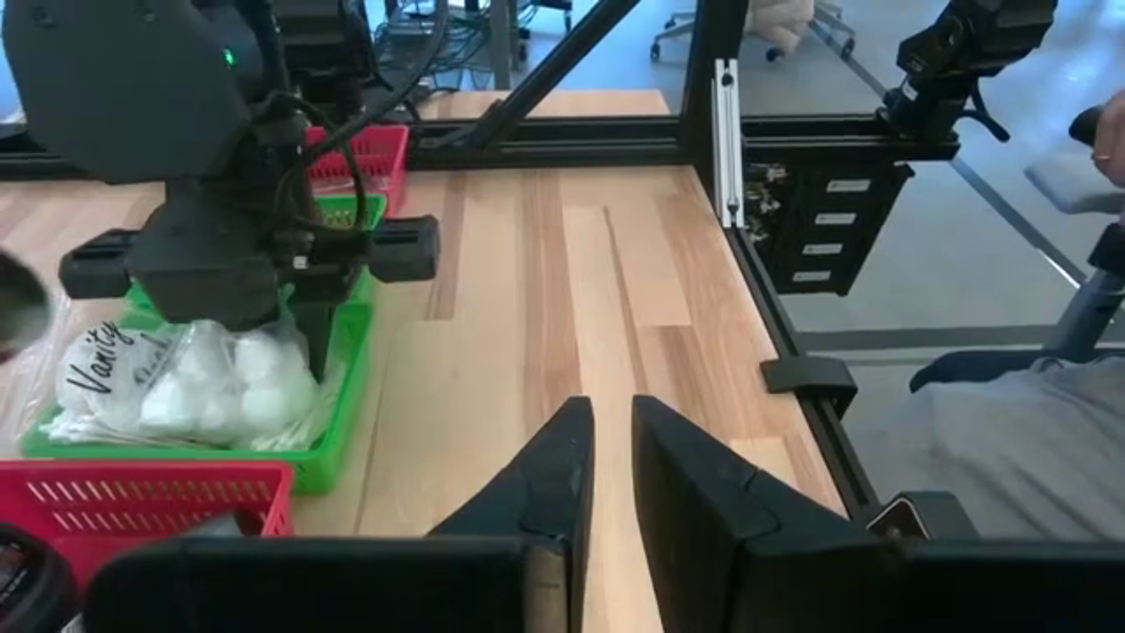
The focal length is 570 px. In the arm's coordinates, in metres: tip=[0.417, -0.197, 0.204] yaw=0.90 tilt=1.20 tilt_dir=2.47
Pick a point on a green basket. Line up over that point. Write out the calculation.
Green basket: pixel (319, 463)
Where the gripper would land: below the image
Gap right in the image ~ -0.137 m
Gap up in the image ~ 0.102 m
Image right, in the arm's axes = (cos(yaw), sin(yaw)) = (cos(0.90), sin(0.90)) = (0.622, 0.783)
Image up, in the arm's axes = (-sin(yaw), cos(yaw)) = (-0.783, 0.622)
Move = gap right * image right + gap up * image up = -0.137 * (0.622, 0.783) + 0.102 * (-0.783, 0.622) = (-0.165, -0.044) m
Goal = tip + move = (0.417, -0.197) + (-0.165, -0.044) = (0.252, -0.241) m
Distance to move = sqrt((-0.165)**2 + (-0.044)**2) = 0.171 m
Lined up before the move (within 0.02 m)? 0.171 >= 0.02, so no
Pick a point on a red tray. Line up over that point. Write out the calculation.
Red tray: pixel (95, 507)
Where the gripper would land: below the image
Gap right in the image ~ -0.248 m
Gap up in the image ~ 0.082 m
Image right, in the arm's axes = (cos(yaw), sin(yaw)) = (cos(0.90), sin(0.90)) = (0.622, 0.783)
Image up, in the arm's axes = (-sin(yaw), cos(yaw)) = (-0.783, 0.622)
Move = gap right * image right + gap up * image up = -0.248 * (0.622, 0.783) + 0.082 * (-0.783, 0.622) = (-0.218, -0.143) m
Goal = tip + move = (0.417, -0.197) + (-0.218, -0.143) = (0.199, -0.340) m
Distance to move = sqrt((-0.218)**2 + (-0.143)**2) = 0.261 m
Lined up before the move (within 0.02 m)? 0.261 >= 0.02, so no
